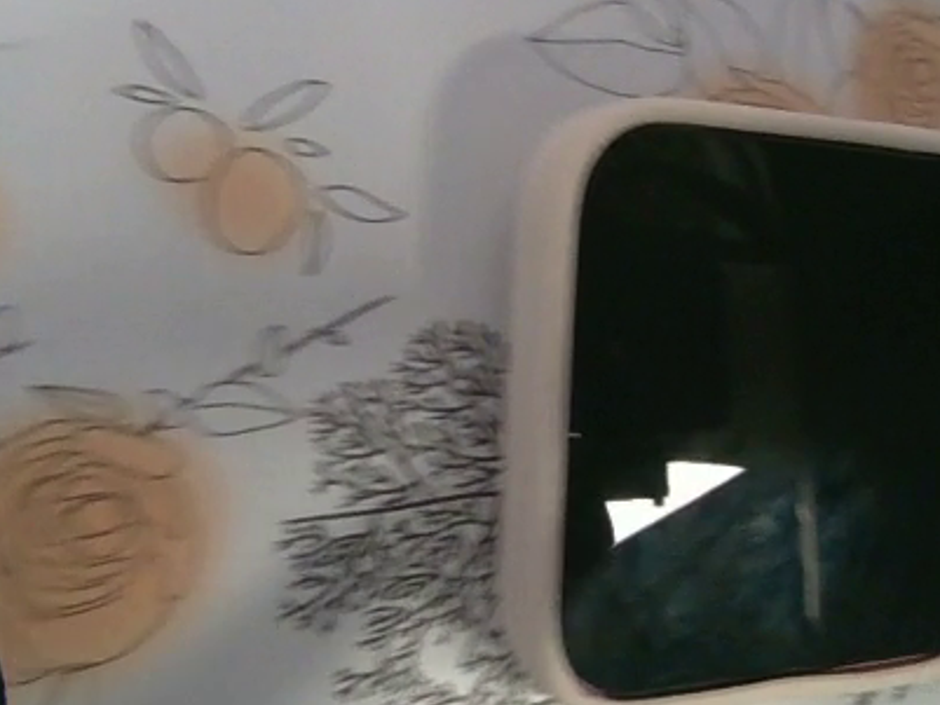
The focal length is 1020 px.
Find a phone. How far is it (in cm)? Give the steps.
Location: (906, 397)
Edges: (891, 683), (920, 129)
Size in the image = √((920 - 891)² + (683 - 129)²) = 555 px
Actual size ≈ 7.5 cm
Depth = focal length · actual size / size in the image = 1020 · 7.5 / 555 = 13.8 cm
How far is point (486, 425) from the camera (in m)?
0.129
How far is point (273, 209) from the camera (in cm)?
11.9
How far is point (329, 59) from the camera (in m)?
0.124
